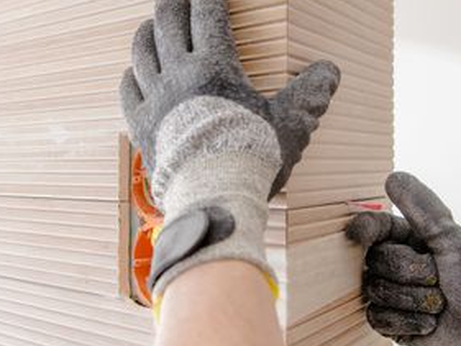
**Can you estimate how wide the knitted glove cuff at (214, 184) actually is? I need it in cm.**
9.2

**What length does the yellow glove trim at (268, 281) have? I need it in cm.**
9.3

**How long is the knitted glove cuff at (214, 184) physically? I need it in cm.**
12.9

